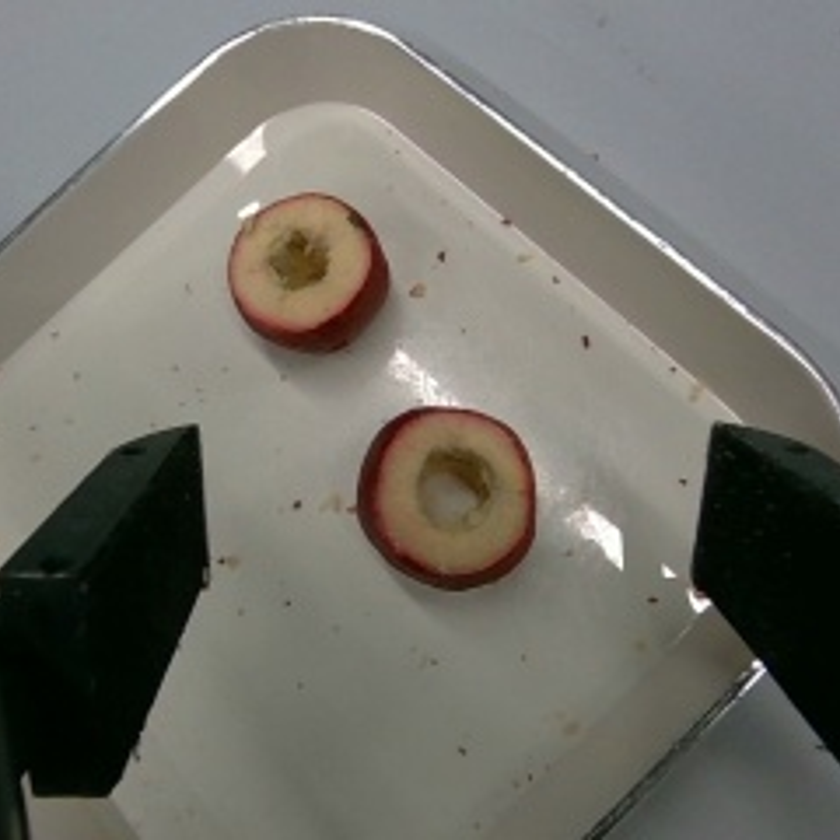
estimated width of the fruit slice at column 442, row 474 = 28 mm.
